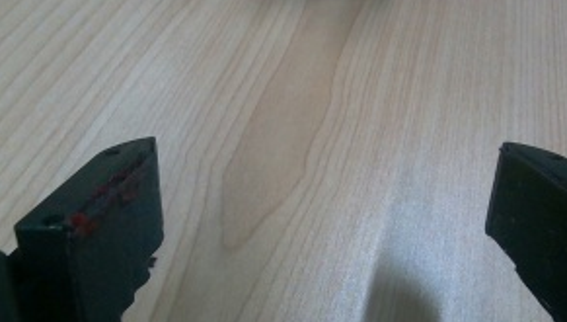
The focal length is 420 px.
What's the distance from my viewpoint to the spot at (367, 159), in centimetres? No need to be exact. -> Roughly 14 cm
Checking: how far is the spot at (464, 172) from my camera right now, in centimetres? No need to be exact. -> Roughly 14 cm
quick q: the spot at (410, 174) under 30 cm from the cam? -> Yes
Of the two, the spot at (359, 82) and the spot at (451, 192), which is closest to the camera? -> The spot at (451, 192)
